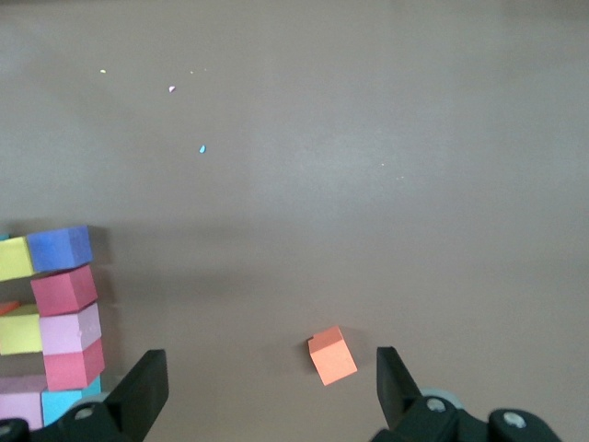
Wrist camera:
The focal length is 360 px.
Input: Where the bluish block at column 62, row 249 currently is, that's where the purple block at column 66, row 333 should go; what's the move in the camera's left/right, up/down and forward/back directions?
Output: 0.2 centimeters to the left / 13.2 centimeters up / 0.8 centimeters back
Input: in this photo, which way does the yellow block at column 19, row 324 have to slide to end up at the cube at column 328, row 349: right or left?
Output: Right
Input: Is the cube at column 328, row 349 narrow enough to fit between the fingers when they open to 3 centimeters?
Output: No
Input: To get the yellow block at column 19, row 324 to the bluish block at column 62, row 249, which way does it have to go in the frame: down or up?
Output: Up
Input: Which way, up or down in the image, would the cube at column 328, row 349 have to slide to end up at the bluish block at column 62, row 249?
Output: Up
